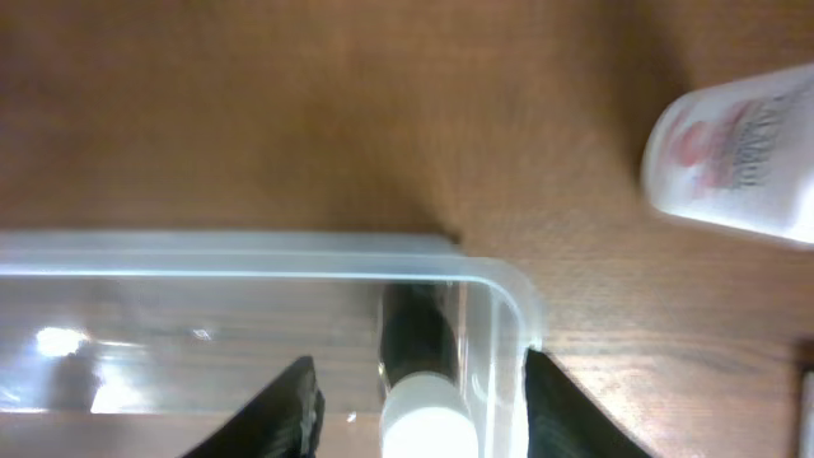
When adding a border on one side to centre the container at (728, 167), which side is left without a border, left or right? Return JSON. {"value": "left"}
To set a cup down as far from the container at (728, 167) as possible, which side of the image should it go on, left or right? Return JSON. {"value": "left"}
